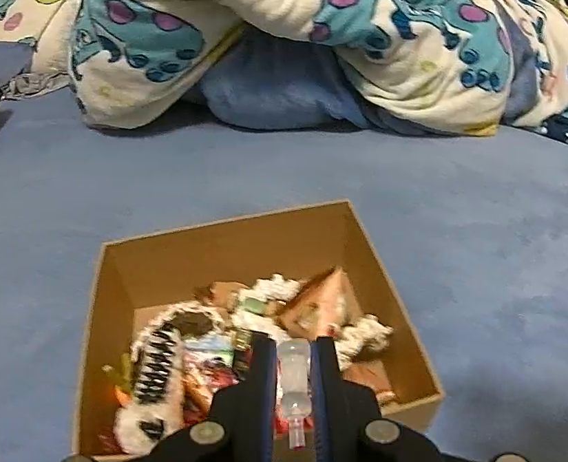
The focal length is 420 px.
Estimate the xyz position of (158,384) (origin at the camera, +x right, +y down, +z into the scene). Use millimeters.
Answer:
(-71, 86, 221)

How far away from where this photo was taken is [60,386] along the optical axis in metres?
0.295

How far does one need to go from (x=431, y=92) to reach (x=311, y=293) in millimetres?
383

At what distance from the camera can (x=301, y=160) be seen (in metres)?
0.536

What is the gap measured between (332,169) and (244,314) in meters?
0.272

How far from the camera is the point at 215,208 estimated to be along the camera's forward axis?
1.539ft

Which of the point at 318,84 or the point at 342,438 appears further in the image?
the point at 318,84

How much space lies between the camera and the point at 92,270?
40.1 centimetres

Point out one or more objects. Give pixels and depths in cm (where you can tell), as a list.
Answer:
- monster-print quilt (374, 7): 44.2 cm
- small clear vial (295, 379)

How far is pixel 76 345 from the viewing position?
0.328m

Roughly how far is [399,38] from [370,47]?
0.125 ft

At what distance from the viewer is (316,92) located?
0.543m

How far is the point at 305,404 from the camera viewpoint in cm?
11.2

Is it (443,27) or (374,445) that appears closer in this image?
(374,445)

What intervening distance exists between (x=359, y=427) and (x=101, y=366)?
0.727ft

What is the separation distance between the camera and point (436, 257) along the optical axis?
15.09 inches

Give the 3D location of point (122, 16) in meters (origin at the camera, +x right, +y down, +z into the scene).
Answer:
(-0.201, -0.267, 0.453)

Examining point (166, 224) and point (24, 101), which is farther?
point (24, 101)
